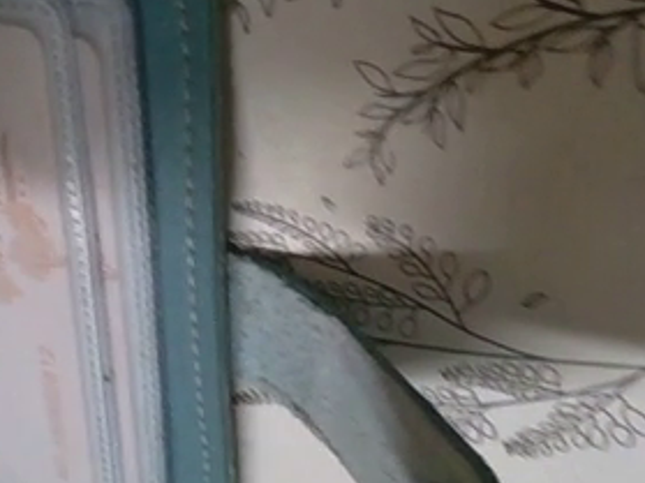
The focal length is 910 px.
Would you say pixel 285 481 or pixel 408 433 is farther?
pixel 285 481

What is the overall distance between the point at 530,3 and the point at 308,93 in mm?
28

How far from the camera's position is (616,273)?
0.11m

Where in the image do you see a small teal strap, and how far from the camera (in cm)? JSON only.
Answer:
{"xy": [352, 382], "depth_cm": 11.7}

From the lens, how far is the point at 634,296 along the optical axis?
0.352 feet

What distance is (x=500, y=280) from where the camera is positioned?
4.43 inches

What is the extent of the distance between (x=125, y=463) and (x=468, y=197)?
0.226 feet

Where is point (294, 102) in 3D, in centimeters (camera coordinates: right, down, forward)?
(-0.3, -1.7, 11.0)

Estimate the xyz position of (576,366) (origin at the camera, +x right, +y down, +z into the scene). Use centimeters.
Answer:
(3.0, 1.5, 11.5)

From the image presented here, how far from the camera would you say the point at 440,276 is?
0.12 meters

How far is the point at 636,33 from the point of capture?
0.306 ft

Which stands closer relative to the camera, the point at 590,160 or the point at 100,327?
the point at 590,160

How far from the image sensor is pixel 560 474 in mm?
124

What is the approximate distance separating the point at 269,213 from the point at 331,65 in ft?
0.08

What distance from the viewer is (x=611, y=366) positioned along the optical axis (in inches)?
4.45

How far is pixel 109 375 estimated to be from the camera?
130mm

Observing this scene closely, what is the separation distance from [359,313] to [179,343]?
0.084 feet
